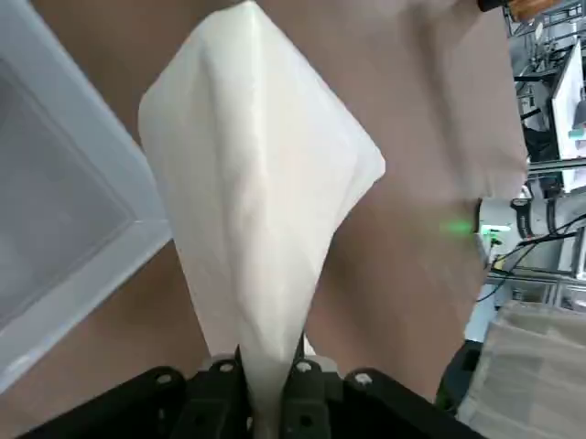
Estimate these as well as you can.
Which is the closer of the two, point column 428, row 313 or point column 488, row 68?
point column 428, row 313
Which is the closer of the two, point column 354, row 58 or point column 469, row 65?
point column 354, row 58
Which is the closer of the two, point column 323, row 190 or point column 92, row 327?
point column 323, row 190
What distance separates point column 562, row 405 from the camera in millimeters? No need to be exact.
1271
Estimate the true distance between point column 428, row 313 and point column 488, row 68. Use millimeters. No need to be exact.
893
